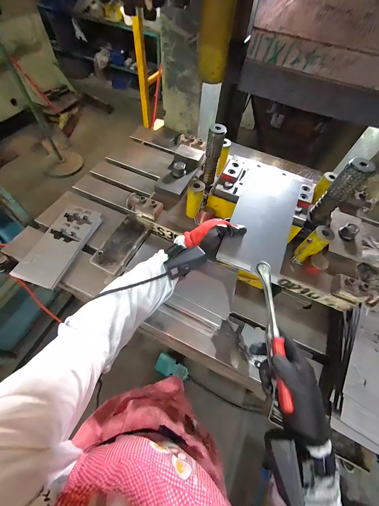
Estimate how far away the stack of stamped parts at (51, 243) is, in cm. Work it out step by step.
Edge pixels: (92, 210), (30, 283)
Real span across the view ≈ 28.4 cm
Apparent span = √((92 − 30)² + (283 − 210)²) = 96 px
Focal length ≈ 200 px
Depth = focal length × real span ÷ apparent span = 200 × 28.4 ÷ 96 = 59.2 cm
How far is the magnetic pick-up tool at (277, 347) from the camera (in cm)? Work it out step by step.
Edge pixels: (262, 261), (286, 414)
Real span across the view ≈ 24.7 cm
Apparent span = √((286 − 262)² + (414 − 261)²) = 155 px
Depth = focal length × real span ÷ apparent span = 200 × 24.7 ÷ 155 = 31.9 cm
